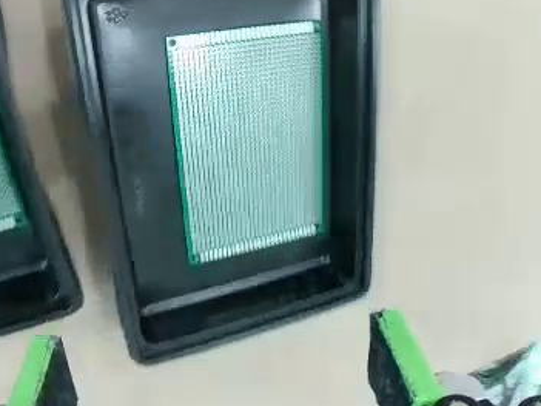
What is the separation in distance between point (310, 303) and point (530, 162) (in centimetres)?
20.5

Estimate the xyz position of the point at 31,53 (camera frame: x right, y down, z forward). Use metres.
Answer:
(-0.099, -0.062, 0.211)

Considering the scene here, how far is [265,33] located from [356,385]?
0.871 ft

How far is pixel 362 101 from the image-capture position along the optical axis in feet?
0.86

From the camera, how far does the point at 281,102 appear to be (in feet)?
0.89

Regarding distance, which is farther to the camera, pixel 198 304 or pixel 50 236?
pixel 198 304

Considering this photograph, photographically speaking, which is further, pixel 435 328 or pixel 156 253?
pixel 435 328

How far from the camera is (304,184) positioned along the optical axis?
0.981 ft

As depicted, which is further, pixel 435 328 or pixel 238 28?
pixel 435 328

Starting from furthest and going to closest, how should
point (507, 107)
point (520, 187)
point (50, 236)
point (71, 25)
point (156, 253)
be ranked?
point (520, 187) > point (507, 107) > point (156, 253) > point (50, 236) > point (71, 25)

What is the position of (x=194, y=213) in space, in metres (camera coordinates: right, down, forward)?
(-0.038, 0.006, 0.277)

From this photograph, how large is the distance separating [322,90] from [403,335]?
175 mm

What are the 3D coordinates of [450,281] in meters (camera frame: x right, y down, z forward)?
(0.132, 0.058, 0.393)

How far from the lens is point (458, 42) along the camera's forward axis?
0.31m

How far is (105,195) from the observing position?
225 millimetres

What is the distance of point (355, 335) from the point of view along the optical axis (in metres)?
0.37

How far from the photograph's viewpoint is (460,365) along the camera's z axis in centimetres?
45.1

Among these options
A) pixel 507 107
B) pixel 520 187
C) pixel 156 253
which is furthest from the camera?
pixel 520 187

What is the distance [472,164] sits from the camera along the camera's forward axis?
1.156 ft

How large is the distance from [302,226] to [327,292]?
0.04 m

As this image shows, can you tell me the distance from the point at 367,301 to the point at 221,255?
0.12m

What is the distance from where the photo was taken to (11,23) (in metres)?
0.20

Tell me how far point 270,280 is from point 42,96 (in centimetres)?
16.1
